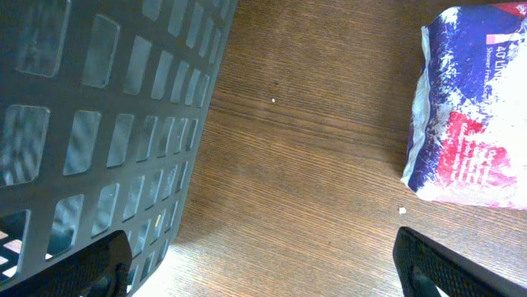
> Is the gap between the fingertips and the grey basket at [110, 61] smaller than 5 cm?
nope
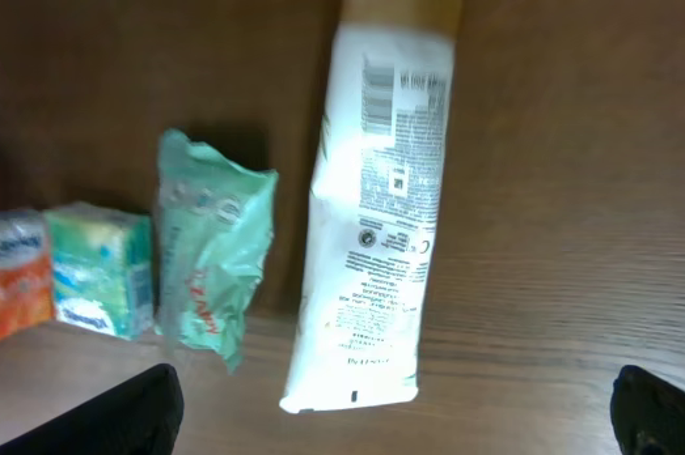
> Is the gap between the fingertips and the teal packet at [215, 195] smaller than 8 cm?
nope
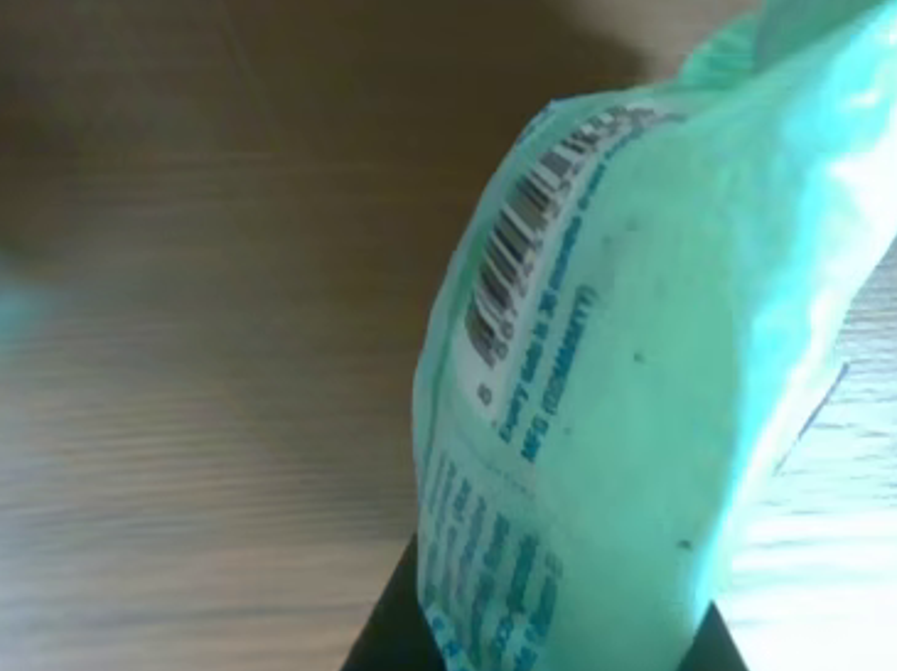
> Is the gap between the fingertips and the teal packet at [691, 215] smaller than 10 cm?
yep
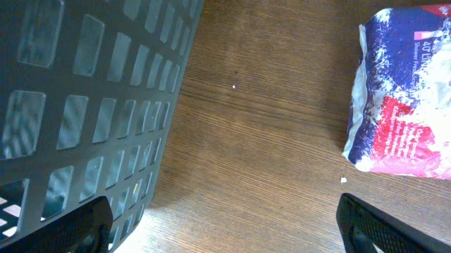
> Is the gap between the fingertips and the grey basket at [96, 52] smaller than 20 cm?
yep
